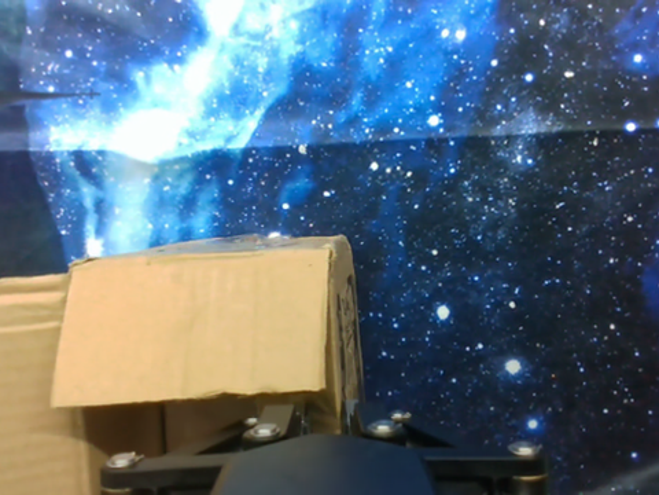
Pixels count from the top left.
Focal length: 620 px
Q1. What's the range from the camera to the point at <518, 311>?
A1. Looks like 14.8 in.

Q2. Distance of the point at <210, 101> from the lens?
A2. It's roughly 14.9 in from the lens.

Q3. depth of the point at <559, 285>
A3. Approximately 14.7 in.

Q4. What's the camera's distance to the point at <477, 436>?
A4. Estimated at 15.2 in.

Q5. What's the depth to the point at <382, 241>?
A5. Approximately 14.9 in.

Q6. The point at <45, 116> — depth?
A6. 15.3 in or so.

